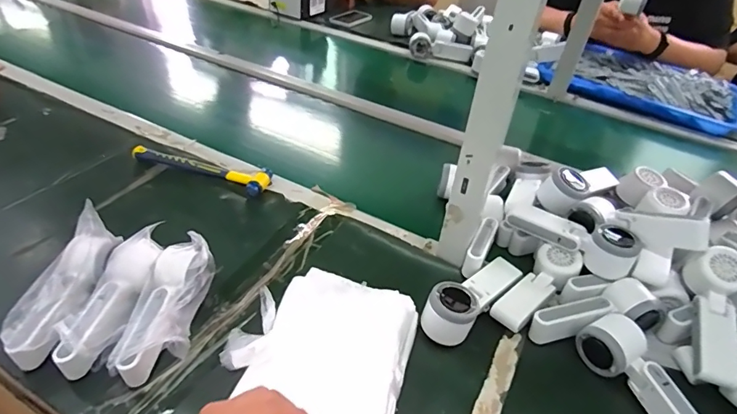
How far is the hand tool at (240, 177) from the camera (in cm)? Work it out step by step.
Edges: (131, 155), (271, 182)
Real size across the line of sight ≈ 23.7 cm
Apparent size = sqrt((271 - 131)^2 + (182 - 155)^2) = 143 px
Focal length ≈ 460 px
Distance from the camera = focal length * real size / apparent size = 460 * 23.7 / 143 = 76.2 cm
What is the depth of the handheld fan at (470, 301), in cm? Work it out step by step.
Edges: (500, 256), (428, 337)
Real size across the line of sight ≈ 13.6 cm
Apparent size = sqrt((500 - 428)^2 + (337 - 256)^2) = 108 px
Distance from the camera = focal length * real size / apparent size = 460 * 13.6 / 108 = 57.9 cm
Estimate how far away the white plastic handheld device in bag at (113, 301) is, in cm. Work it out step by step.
Edges: (162, 221), (55, 364)
Real size across the line of sight ≈ 20.1 cm
Apparent size = sqrt((162 - 55)^2 + (364 - 221)^2) = 179 px
Distance from the camera = focal length * real size / apparent size = 460 * 20.1 / 179 = 51.7 cm
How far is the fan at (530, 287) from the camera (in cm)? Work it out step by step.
Edges: (575, 250), (510, 330)
Real size across the line of sight ≈ 13.5 cm
Apparent size = sqrt((575 - 510)^2 + (330 - 250)^2) = 103 px
Distance from the camera = focal length * real size / apparent size = 460 * 13.5 / 103 = 60.3 cm
